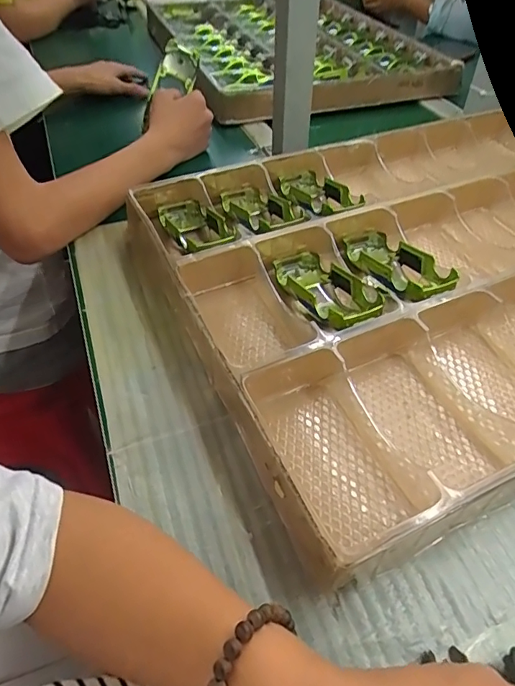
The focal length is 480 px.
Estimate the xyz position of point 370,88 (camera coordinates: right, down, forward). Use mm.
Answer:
(189, -428, 805)

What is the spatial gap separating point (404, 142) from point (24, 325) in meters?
0.57

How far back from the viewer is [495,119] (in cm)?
70.1

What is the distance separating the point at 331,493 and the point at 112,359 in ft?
0.75

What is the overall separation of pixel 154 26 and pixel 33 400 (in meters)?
0.96

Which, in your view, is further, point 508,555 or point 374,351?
point 374,351

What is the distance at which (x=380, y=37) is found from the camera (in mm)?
999

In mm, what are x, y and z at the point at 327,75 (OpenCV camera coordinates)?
(126, -480, 861)

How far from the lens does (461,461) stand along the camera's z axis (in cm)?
35.5

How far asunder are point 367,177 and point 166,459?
0.48m

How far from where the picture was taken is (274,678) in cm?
19.5

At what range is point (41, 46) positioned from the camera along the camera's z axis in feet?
3.68

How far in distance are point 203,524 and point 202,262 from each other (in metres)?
0.24

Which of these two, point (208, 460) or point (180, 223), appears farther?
point (180, 223)

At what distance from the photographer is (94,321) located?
0.47 metres

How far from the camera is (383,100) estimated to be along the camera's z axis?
0.83 metres

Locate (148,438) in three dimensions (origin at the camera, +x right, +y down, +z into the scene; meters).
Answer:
(-0.086, 0.076, 0.377)

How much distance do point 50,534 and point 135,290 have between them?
0.29 m

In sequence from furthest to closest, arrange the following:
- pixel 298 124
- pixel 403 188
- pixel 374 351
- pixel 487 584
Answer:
pixel 298 124 > pixel 403 188 > pixel 374 351 > pixel 487 584

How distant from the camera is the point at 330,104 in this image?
805mm

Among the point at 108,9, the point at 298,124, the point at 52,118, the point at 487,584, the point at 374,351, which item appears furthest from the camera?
the point at 108,9

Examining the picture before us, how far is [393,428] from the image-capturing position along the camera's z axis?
0.38 meters

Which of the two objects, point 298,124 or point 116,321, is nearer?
point 116,321
